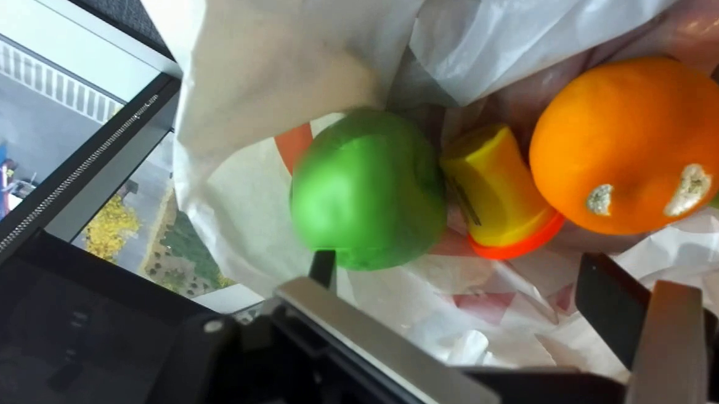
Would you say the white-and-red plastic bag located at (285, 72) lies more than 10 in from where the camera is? no
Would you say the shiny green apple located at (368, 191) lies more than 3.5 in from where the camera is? yes
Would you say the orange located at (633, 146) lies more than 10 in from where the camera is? no
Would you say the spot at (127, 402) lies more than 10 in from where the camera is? yes
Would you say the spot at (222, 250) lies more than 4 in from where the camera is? yes
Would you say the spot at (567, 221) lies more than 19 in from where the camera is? no
